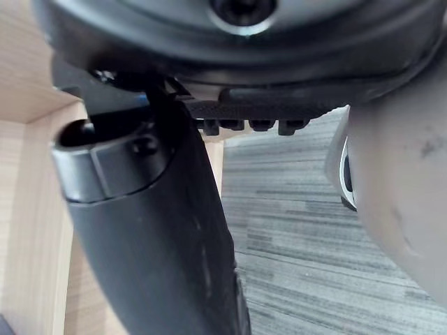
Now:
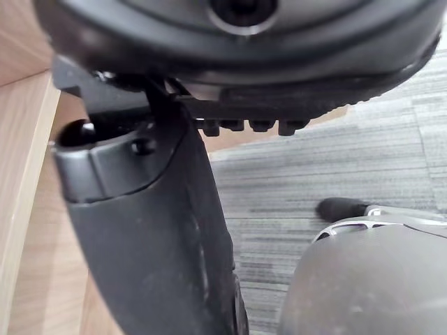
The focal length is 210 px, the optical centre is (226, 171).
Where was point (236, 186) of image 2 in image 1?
[245, 170]
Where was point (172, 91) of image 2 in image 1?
on the gripper
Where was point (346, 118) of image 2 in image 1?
hidden
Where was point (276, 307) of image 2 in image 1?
[274, 272]
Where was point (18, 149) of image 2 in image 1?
hidden
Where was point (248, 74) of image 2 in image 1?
on the gripper
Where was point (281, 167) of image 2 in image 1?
[283, 152]
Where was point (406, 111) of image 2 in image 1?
hidden
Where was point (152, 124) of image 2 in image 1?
on the gripper
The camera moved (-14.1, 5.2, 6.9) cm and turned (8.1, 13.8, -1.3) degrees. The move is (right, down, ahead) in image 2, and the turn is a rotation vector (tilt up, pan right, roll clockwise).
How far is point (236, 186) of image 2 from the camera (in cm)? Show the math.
Same point in image 1: (245, 170)
Lens distortion: small
Corrected for the turn = (245, 170) rotated by (-8.1, -13.8, 1.3) degrees = (194, 200)
Disparity in x = 194 - 236 = -42 px
Pixels from centre = 194 - 226 = -32 px
Depth = (focal length × move right - pixels from centre × move ahead) / disparity = (210 × (-14.1) - (-32) × 6.9) / (-42) = (-2961 - (-220.8)) / (-42) = -2740.2 / (-42) = 65.2 cm
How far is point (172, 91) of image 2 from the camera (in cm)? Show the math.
Same point in image 1: it moves with the camera, so can't triangulate
Depth ≈ 6.0 cm
